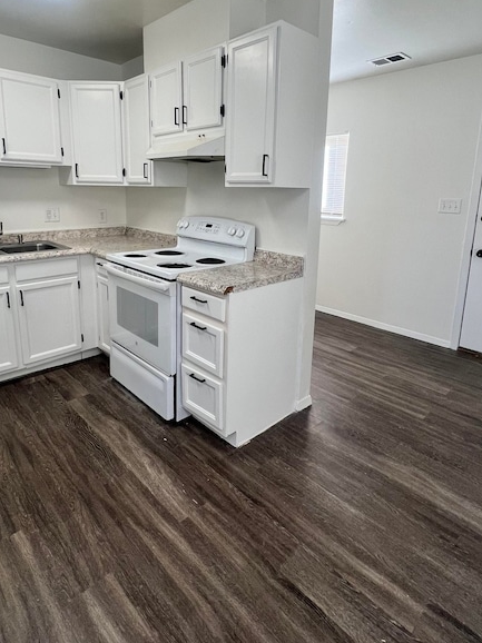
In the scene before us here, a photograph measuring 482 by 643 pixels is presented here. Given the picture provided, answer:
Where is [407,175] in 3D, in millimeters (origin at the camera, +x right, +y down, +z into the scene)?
(1640, -1468, 3598)

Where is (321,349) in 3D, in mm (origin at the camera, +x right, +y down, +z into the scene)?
(742, 220, 3660)

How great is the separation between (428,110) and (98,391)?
12.3 ft

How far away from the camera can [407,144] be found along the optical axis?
3.51 metres

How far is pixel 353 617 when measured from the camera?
4.98ft

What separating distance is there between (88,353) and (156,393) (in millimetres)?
1134

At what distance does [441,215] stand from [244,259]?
218 centimetres

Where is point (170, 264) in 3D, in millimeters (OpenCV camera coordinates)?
(-470, -403, 2479)

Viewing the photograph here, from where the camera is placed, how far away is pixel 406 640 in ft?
4.80

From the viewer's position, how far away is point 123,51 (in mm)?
3060

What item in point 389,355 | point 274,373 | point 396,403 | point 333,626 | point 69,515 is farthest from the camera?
point 389,355

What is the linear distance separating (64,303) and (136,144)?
140 cm

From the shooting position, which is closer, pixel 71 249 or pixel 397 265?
pixel 71 249

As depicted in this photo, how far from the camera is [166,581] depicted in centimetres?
160

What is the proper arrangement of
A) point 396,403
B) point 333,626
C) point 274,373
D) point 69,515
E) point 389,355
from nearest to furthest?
point 333,626 < point 69,515 < point 274,373 < point 396,403 < point 389,355

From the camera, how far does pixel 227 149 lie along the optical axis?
2.10 metres

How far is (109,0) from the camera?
2.14 m

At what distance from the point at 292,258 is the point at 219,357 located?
2.53ft

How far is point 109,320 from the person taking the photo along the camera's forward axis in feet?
9.45

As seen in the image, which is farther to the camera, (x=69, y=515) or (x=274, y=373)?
(x=274, y=373)

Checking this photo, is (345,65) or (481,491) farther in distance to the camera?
(345,65)

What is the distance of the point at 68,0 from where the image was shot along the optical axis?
2110 mm

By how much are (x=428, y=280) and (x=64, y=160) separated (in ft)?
11.5
